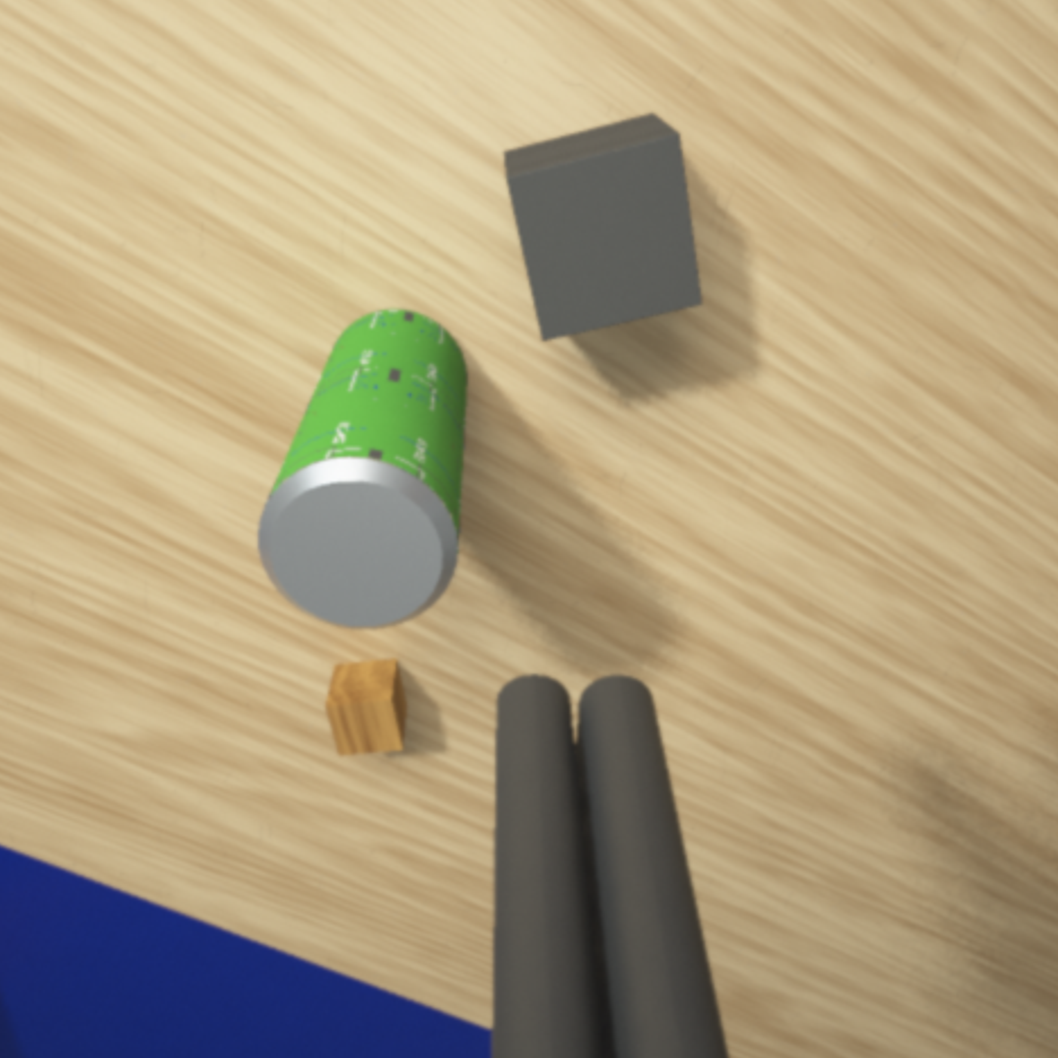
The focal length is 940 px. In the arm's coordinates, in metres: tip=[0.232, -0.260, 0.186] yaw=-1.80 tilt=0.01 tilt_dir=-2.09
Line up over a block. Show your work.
Block: at (604, 224)
Going straight down, the gripper lands at: (520, 270)
Offset right in the image ~ 0.023 m
Offset up in the image ~ 0.028 m
Image right, in the arm's axes = (cos(yaw), sin(yaw)) = (cos(-1.80), sin(-1.80)) = (-0.227, -0.974)
Image up, in the arm's axes = (-sin(yaw), cos(yaw)) = (0.974, -0.227)
Move = offset right * image right + offset up * image up = 0.023 * (-0.227, -0.974) + 0.028 * (0.974, -0.227) = (0.022, -0.029) m
Target = tip + move = (0.232, -0.260) + (0.022, -0.029) = (0.254, -0.289) m
Distance to move = sqrt(0.022**2 + (-0.029)**2) = 0.036 m
Already lined up (within 0.02 m)? 0.036 >= 0.02, so no
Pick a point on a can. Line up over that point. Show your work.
Can: at (374, 478)
Going straight down, the gripper lands at: (520, 270)
Offset right in the image ~ -0.040 m
Offset up in the image ~ -0.017 m
Image right, in the arm's axes = (cos(yaw), sin(yaw)) = (cos(-1.80), sin(-1.80)) = (-0.227, -0.974)
Image up, in the arm's axes = (-sin(yaw), cos(yaw)) = (0.974, -0.227)
Move = offset right * image right + offset up * image up = -0.040 * (-0.227, -0.974) + (-0.017) * (0.974, -0.227) = (-0.007, 0.043) m
Target = tip + move = (0.232, -0.260) + (-0.007, 0.043) = (0.225, -0.217) m
Distance to move = sqrt((-0.007)**2 + 0.043**2) = 0.044 m
Already lined up (within 0.02 m)? 0.044 >= 0.02, so no
